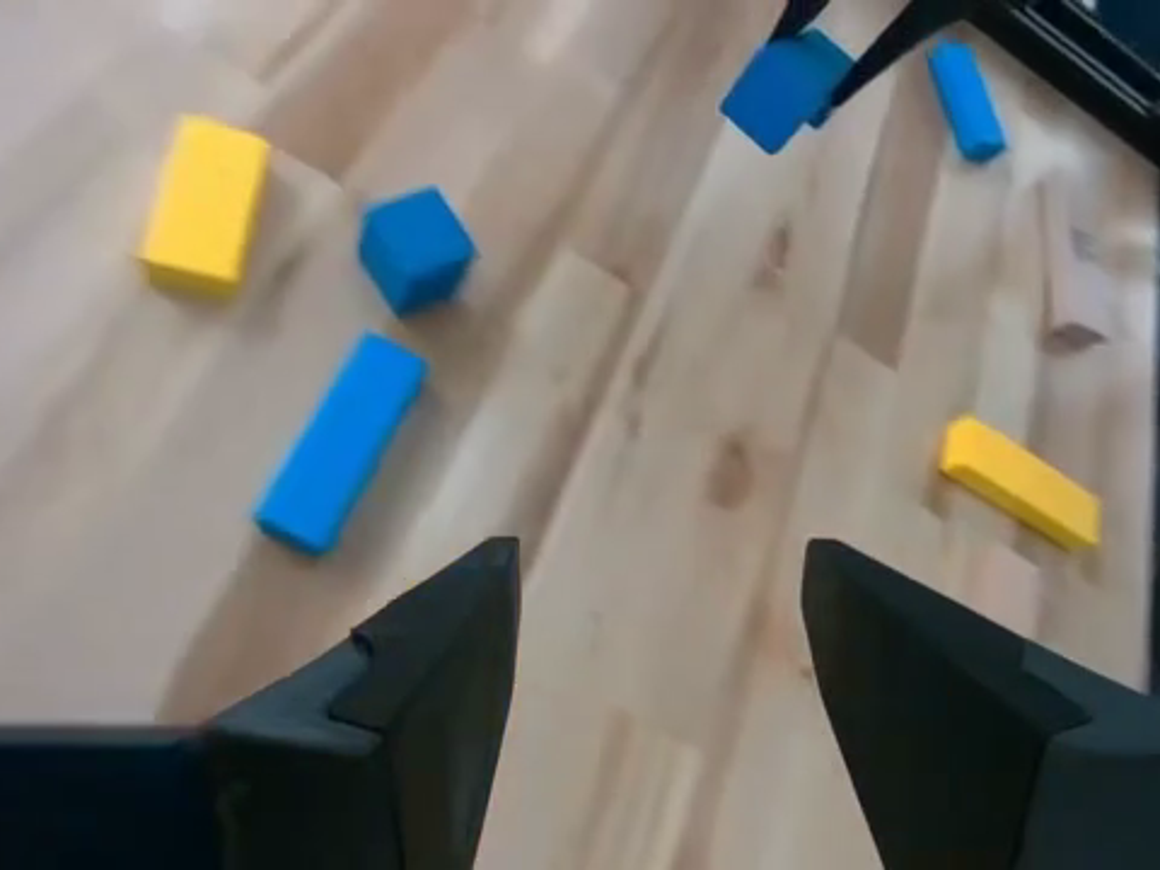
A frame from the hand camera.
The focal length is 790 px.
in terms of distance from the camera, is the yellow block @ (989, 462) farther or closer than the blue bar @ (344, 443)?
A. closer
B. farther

B

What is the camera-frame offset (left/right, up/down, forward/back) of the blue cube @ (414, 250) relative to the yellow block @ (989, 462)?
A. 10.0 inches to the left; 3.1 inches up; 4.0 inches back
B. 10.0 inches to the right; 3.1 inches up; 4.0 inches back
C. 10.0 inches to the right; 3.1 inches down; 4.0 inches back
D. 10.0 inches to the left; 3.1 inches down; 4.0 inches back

A

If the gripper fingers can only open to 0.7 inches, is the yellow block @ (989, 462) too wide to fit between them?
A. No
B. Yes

B

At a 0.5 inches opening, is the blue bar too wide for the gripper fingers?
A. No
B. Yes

B

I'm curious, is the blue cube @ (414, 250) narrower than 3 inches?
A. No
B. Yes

B

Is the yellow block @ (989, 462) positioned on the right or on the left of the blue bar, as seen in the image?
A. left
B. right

B

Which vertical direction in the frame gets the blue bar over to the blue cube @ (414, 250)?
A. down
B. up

B

